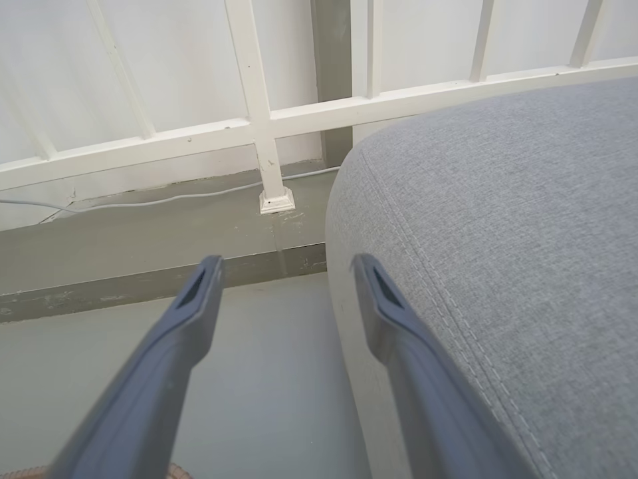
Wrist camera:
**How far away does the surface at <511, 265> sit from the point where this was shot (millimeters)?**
~169 millimeters

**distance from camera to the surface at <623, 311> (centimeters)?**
~14 centimeters

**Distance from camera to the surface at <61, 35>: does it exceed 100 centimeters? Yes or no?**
no

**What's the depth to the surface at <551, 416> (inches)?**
~5 inches

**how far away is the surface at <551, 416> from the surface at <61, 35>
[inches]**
~37 inches

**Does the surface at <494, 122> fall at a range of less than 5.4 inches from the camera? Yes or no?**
no

